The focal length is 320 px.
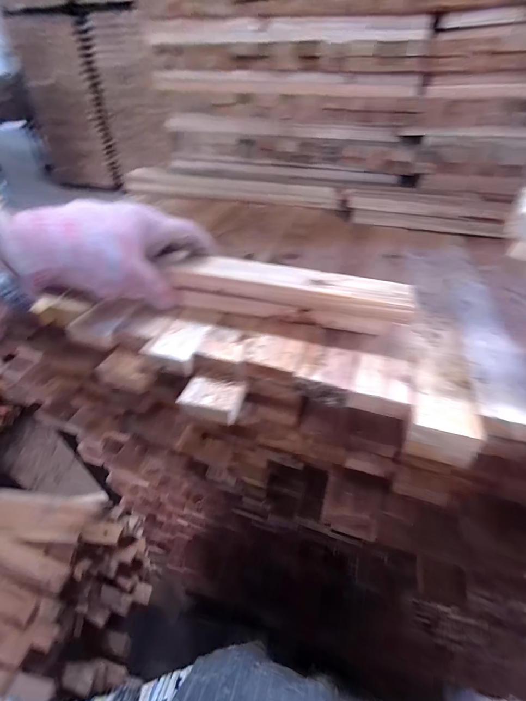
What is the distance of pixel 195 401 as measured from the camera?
24.1cm

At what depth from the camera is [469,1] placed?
0.44m

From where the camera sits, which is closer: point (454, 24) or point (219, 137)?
point (454, 24)

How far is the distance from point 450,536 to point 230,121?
748 mm

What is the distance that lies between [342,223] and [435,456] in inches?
15.11

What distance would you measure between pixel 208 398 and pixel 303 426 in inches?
3.97

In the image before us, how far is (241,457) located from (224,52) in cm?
68.3

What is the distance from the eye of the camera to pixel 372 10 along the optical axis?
1.539 ft

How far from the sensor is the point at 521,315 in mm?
306

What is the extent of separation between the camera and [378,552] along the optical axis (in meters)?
0.46

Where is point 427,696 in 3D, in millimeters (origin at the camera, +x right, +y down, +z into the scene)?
(481, 1014, 941)

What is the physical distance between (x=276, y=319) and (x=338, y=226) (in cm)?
27.5

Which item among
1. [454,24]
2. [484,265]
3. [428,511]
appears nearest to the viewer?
[428,511]

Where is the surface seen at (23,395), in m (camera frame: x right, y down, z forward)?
(-0.320, 0.061, 0.429)

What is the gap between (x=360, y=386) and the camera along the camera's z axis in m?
0.23

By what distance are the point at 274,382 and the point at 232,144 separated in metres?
0.60

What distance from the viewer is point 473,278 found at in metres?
0.36

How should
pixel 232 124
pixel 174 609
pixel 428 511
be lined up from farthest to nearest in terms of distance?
pixel 174 609, pixel 232 124, pixel 428 511

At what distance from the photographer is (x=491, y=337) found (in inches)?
10.98

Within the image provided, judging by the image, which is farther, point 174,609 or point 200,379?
point 174,609

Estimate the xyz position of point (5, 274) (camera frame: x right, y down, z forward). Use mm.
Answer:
(-164, -49, 204)

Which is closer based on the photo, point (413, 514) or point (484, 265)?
point (413, 514)

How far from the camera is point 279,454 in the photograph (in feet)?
1.16
